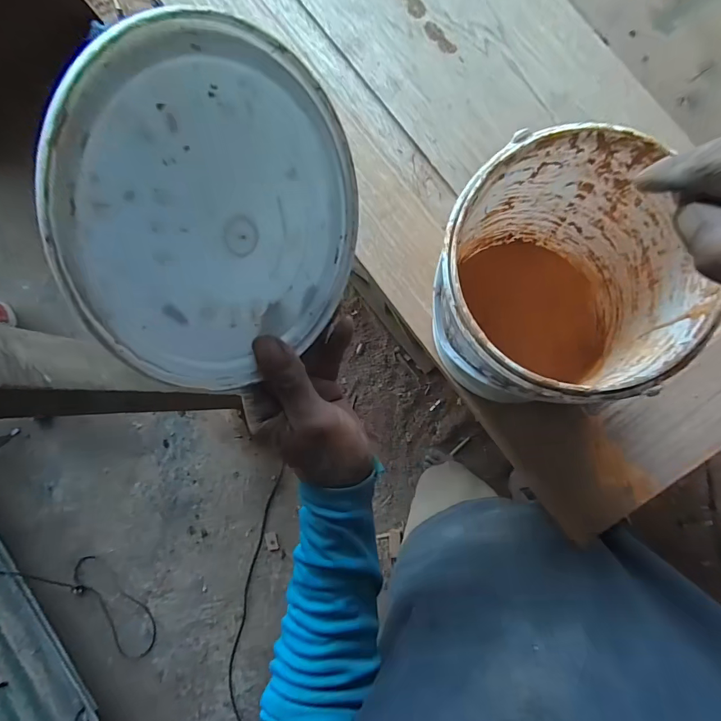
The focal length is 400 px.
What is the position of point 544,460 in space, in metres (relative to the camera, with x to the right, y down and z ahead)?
(0.206, 0.114, 0.426)

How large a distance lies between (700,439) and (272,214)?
0.48 m

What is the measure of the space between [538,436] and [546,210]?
0.23 meters

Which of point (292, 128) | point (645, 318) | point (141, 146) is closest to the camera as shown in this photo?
point (141, 146)

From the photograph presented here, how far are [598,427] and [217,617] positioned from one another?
156.1 cm

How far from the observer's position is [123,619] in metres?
1.51

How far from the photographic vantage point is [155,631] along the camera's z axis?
4.753ft

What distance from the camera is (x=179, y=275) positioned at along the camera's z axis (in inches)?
8.40

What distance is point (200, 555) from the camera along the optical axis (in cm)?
145.0

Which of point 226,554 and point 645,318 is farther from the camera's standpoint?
point 226,554

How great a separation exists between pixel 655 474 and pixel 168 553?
1.59m

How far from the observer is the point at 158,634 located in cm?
144.2

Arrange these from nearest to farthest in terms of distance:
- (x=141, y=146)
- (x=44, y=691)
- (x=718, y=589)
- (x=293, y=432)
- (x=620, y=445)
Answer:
(x=141, y=146)
(x=293, y=432)
(x=620, y=445)
(x=718, y=589)
(x=44, y=691)

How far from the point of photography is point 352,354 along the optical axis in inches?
52.68

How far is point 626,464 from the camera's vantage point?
40.9 cm

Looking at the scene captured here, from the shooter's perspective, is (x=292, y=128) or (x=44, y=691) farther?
(x=44, y=691)

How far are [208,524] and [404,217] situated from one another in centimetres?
139.2

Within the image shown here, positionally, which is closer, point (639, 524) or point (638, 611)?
point (638, 611)

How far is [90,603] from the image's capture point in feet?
5.09

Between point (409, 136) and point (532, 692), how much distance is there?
545 mm

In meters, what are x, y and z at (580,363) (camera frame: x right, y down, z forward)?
(0.241, 0.005, 0.424)

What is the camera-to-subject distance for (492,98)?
1.605 ft

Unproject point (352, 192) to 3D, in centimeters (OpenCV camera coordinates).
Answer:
(-0.4, -10.9, 27.5)
